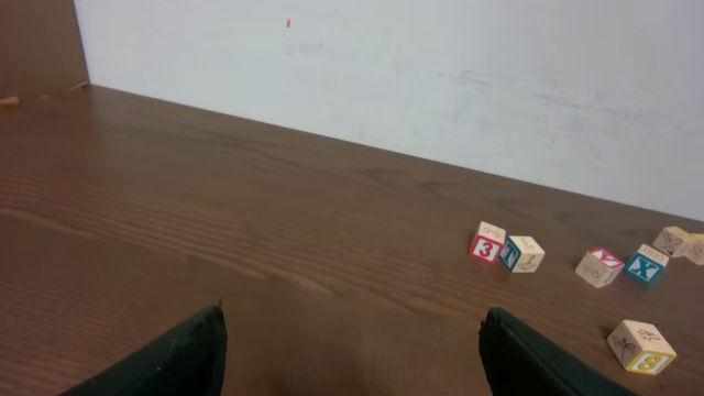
[INFO] the red-faced cube at column 490, row 238 left/right of gripper: Right
[INFO] remaining gripper advance to the red-faced cube at column 490, row 238: 263 mm
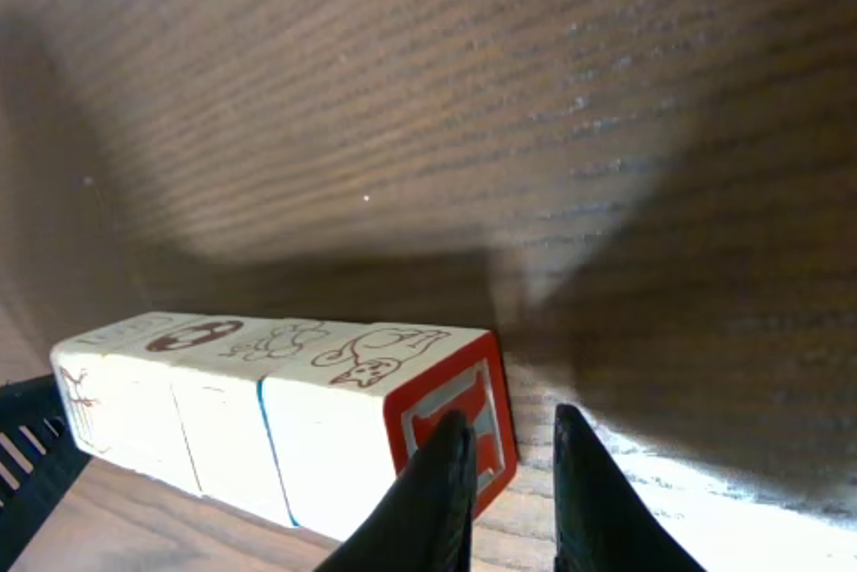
[INFO] the red-faced cube left/right of gripper: Left
